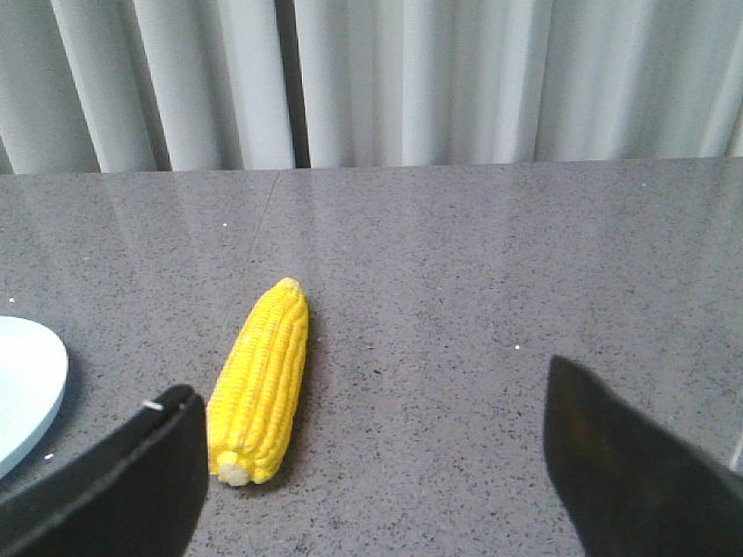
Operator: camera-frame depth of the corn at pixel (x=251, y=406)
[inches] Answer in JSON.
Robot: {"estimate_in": 12.7}
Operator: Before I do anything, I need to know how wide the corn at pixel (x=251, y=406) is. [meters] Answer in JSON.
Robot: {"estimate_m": 0.048}
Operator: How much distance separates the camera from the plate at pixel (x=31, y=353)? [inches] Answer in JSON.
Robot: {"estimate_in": 16.6}
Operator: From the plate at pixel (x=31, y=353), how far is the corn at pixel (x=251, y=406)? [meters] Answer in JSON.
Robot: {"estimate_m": 0.205}
